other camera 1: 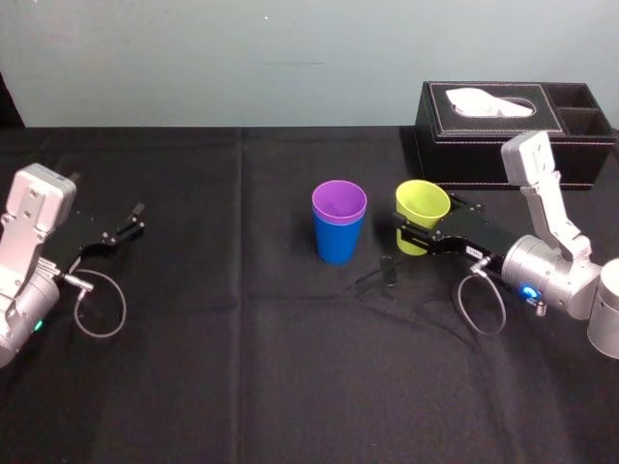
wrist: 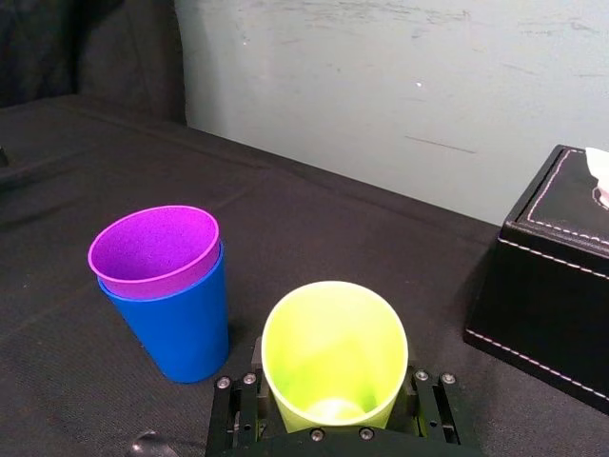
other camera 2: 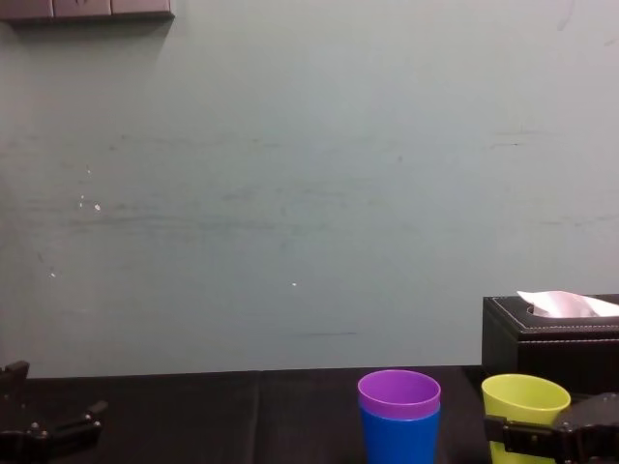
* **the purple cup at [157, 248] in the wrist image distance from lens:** 0.222 m.
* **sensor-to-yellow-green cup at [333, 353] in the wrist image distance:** 0.185 m.
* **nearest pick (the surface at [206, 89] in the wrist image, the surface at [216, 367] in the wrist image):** The surface at [216, 367] in the wrist image.
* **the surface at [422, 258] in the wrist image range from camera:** 0.315 m.
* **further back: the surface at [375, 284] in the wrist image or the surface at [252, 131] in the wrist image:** The surface at [252, 131] in the wrist image.
